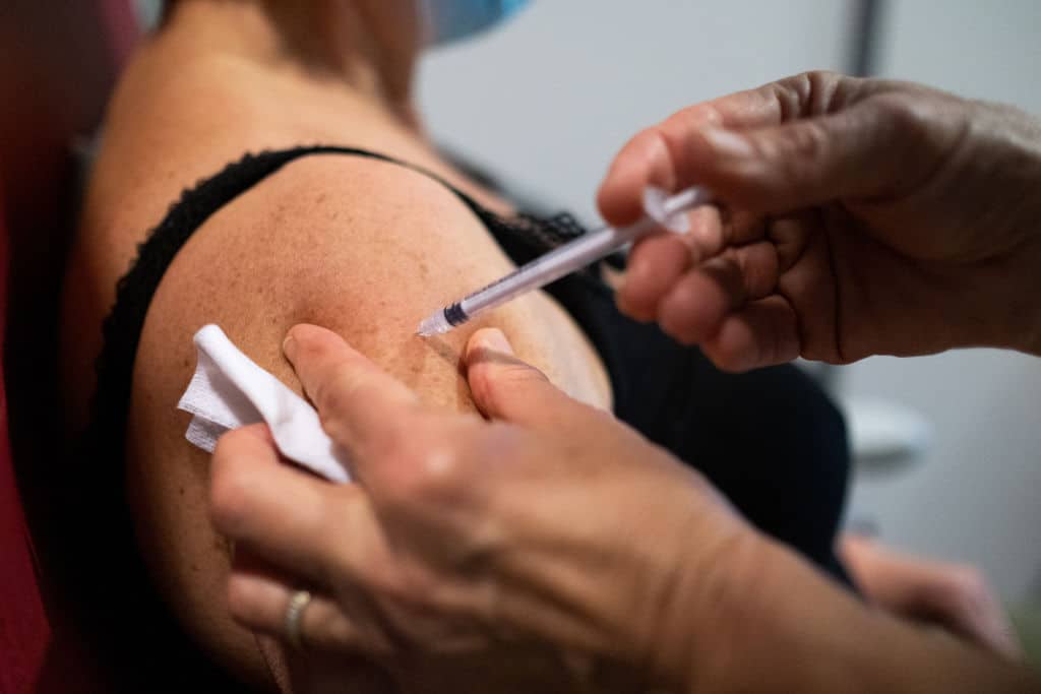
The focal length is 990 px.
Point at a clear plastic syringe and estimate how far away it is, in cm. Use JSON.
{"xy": [567, 259], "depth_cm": 27.7}
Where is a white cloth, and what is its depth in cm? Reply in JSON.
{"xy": [252, 403], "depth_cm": 27.8}
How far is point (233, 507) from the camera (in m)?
0.25
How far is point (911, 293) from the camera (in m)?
0.34
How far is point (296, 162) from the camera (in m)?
0.34
